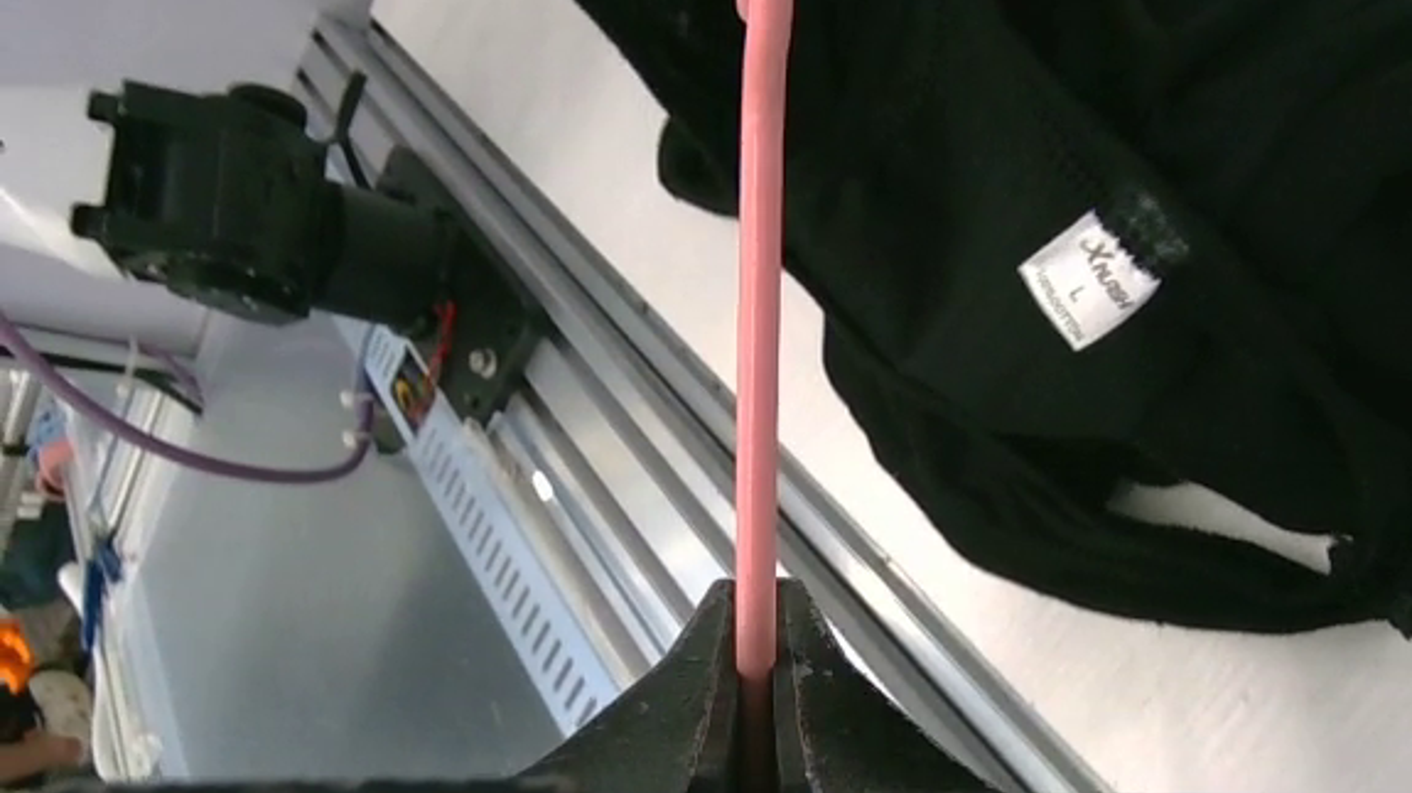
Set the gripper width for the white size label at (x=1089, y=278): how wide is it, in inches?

About 0.8 in

